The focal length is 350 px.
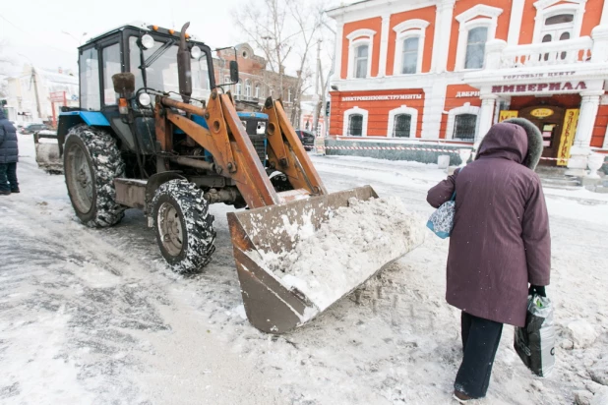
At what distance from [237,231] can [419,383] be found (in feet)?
5.29

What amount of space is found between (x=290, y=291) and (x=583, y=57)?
1332 cm

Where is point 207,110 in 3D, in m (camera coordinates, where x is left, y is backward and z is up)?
(0.99, -3.56, 0.94)

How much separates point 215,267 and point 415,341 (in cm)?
218

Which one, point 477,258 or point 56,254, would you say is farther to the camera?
point 56,254

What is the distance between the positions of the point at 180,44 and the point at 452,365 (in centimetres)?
383

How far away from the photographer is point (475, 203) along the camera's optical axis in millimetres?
1963

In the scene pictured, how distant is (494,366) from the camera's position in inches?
95.4

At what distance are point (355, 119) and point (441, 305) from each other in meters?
16.0

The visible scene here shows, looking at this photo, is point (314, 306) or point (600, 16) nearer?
point (314, 306)

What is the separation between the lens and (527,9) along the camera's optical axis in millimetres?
12898

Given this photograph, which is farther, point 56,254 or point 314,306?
point 56,254

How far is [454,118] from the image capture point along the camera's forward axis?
1493cm

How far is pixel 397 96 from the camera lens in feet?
53.6

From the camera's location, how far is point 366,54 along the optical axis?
17.4m

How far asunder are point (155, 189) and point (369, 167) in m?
10.7

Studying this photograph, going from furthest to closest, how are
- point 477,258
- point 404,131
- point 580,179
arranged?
point 404,131, point 580,179, point 477,258

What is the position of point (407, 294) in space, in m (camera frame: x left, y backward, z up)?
(-1.00, -3.33, -0.88)

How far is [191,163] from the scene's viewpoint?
403 cm

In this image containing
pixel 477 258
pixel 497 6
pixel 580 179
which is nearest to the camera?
pixel 477 258

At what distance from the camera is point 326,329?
274cm

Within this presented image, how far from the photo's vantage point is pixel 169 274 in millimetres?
3590

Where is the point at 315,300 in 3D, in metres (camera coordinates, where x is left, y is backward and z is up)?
(-0.07, -2.30, -0.65)
